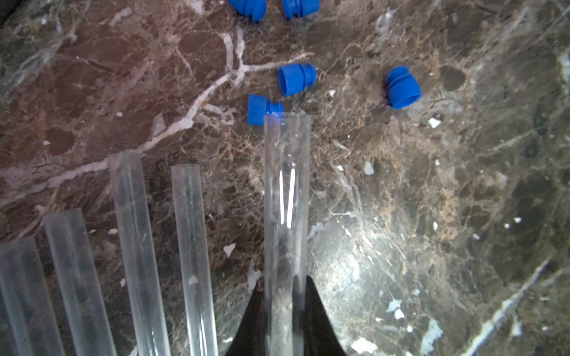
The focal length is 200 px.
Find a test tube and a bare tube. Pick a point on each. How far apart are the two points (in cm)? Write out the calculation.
Test tube: at (125, 165), depth ≈ 12.0 cm
Bare tube: at (289, 268), depth ≈ 10.3 cm
Difference in the image plane ≈ 11.0 cm
Depth difference = 12.0 − 10.3 = 1.7 cm
Straight-line distance = √(difference in the image plane² + depth difference²) = √(11.0² + 1.7²) = 11.1 cm
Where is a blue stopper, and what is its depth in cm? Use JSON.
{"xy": [404, 92], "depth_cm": 11.6}
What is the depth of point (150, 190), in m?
0.122
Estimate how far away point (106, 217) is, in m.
0.121
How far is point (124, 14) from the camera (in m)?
0.125
